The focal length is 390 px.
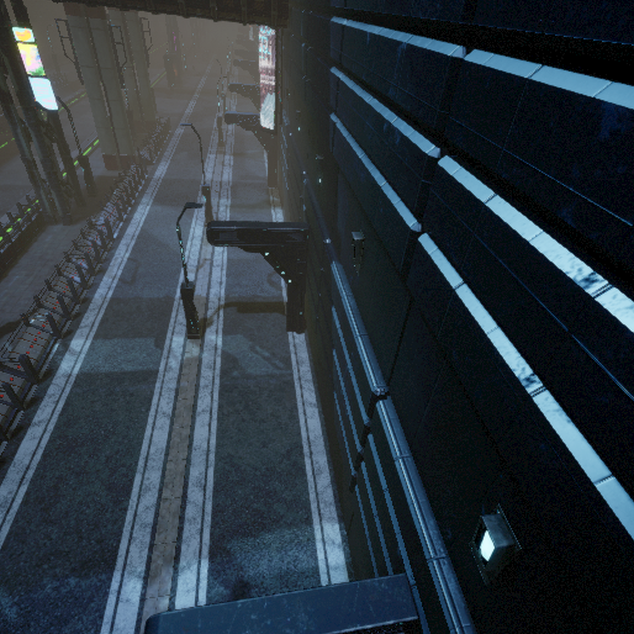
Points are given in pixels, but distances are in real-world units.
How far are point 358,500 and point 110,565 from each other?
659cm

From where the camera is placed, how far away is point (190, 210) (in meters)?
27.0

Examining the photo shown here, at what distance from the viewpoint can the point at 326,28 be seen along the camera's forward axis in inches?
420

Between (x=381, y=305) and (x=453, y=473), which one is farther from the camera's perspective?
(x=381, y=305)

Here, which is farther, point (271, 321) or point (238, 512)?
point (271, 321)

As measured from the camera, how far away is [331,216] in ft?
38.4

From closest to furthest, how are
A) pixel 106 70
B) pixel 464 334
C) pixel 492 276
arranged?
pixel 492 276, pixel 464 334, pixel 106 70

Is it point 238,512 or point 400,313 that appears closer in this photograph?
point 400,313

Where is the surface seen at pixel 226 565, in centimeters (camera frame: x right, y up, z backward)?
(-231, -639, -986)

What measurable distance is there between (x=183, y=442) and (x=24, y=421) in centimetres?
517

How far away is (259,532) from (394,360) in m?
7.13

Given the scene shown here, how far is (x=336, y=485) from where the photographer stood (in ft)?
38.8

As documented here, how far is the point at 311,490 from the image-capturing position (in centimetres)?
1164

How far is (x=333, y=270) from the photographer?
415 inches

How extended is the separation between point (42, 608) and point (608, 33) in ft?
43.7

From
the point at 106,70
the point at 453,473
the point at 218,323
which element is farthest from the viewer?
the point at 106,70

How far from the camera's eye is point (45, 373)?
1474 centimetres

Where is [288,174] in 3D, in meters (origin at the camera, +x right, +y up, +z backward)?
(-1.54, 7.81, -22.53)

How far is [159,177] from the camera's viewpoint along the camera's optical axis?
31.4 meters

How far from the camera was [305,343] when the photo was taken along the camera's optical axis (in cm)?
1705

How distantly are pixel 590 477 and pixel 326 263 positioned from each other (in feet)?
31.3

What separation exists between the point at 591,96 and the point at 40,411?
16039mm

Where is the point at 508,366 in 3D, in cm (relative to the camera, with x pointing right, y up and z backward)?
(161, -42, -321)
